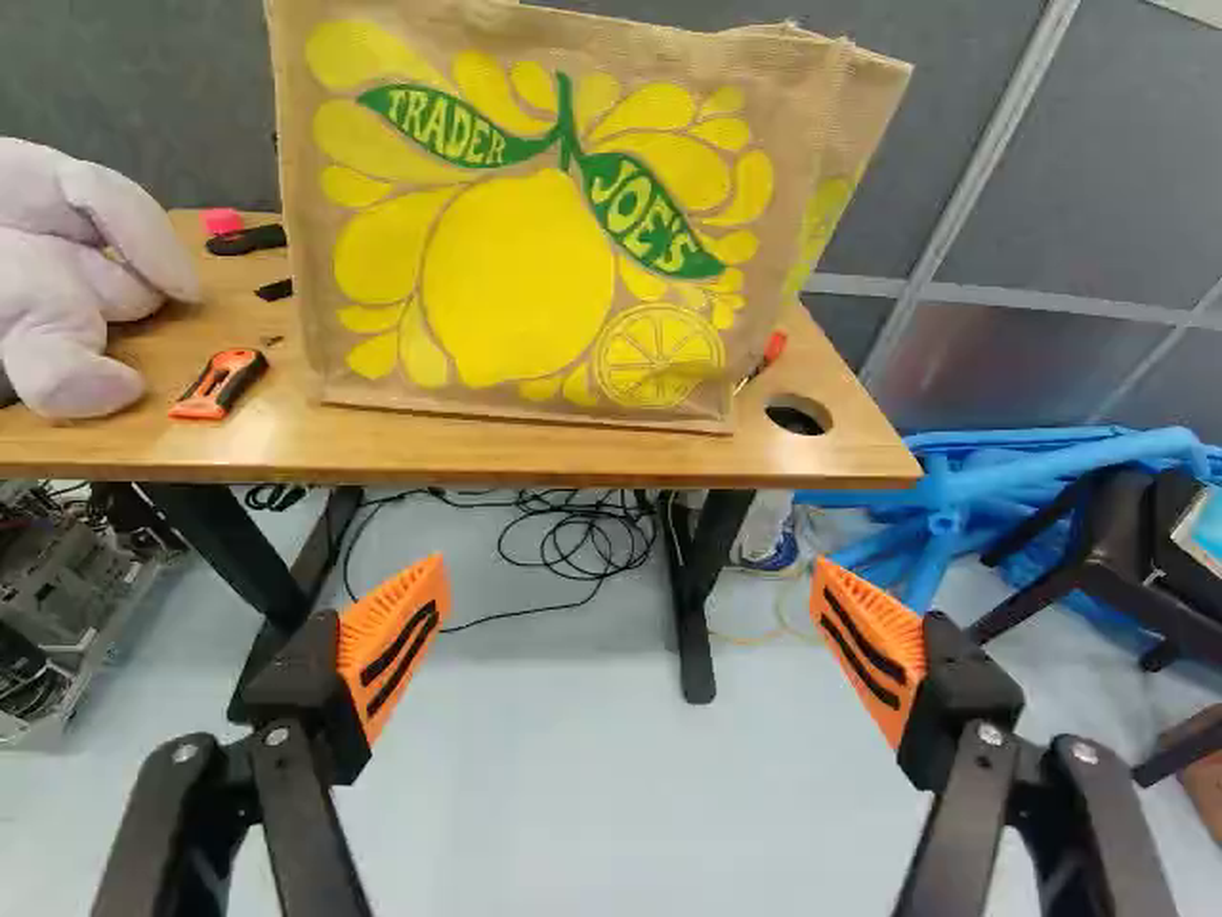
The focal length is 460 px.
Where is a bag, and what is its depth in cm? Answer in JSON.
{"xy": [537, 232], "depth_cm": 39.6}
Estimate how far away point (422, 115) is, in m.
0.347
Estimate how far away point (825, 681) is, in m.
1.028
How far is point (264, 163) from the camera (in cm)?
78.4
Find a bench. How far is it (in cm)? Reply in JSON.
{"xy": [573, 453], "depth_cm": 44.6}
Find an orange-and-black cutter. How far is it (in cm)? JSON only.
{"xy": [220, 383], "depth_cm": 43.3}
